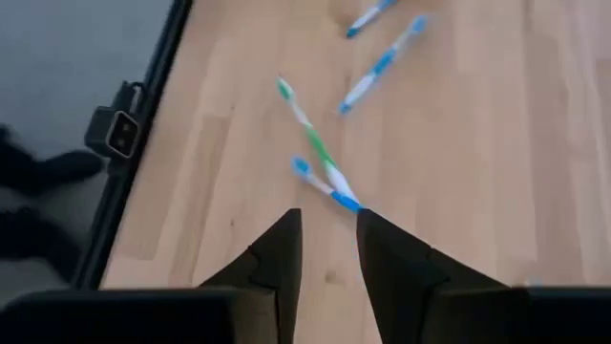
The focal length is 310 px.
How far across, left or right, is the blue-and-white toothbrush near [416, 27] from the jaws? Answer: right by 14.8 centimetres
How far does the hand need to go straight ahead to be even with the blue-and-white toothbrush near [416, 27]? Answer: 38.4 centimetres
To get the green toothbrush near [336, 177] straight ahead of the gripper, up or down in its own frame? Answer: down
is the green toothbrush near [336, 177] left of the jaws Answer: no
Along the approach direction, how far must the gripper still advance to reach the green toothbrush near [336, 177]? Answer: 24.3 centimetres
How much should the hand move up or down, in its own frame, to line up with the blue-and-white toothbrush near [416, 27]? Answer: up by 9.1 centimetres
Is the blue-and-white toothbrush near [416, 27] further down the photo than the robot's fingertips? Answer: no
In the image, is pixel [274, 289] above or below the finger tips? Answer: below
